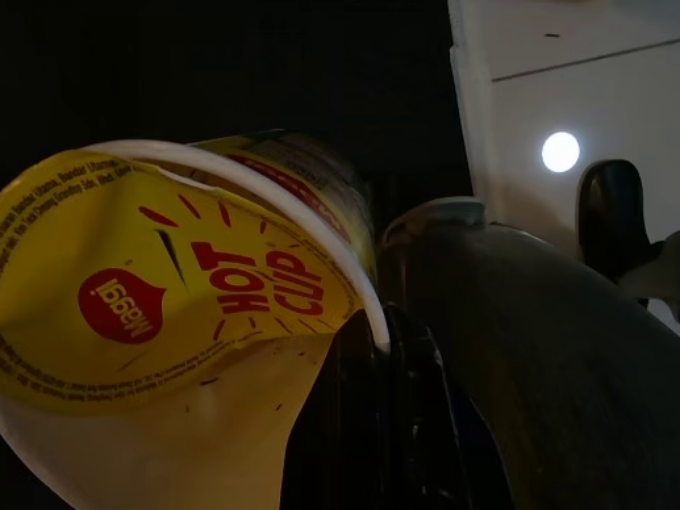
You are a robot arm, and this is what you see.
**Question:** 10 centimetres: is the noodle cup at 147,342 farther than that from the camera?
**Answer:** yes

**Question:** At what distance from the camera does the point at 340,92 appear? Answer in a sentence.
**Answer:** It's roughly 57.6 centimetres from the lens.

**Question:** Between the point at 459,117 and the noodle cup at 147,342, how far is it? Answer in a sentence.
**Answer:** I'd say 50.2 centimetres.

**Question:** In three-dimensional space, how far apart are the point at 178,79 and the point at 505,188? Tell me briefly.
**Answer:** Approximately 37.4 centimetres.

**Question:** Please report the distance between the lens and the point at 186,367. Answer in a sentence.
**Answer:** I'd say 14.9 centimetres.

